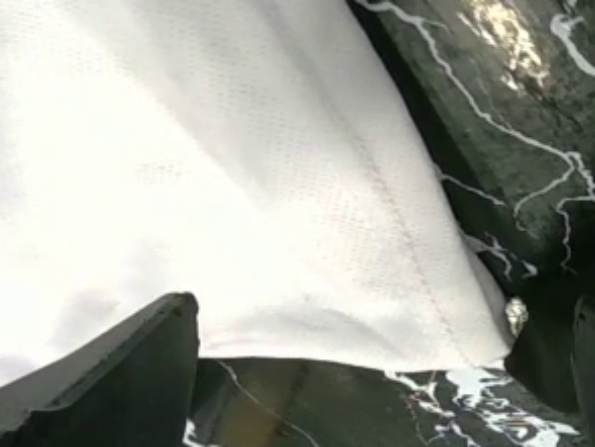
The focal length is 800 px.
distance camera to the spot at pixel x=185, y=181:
179 mm
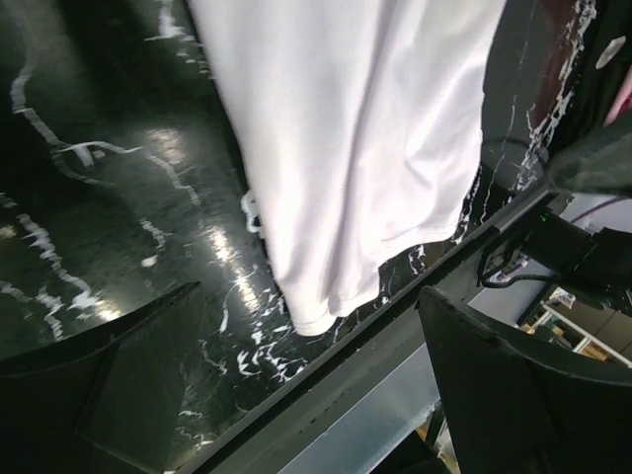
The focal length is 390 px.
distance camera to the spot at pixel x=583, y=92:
373 mm
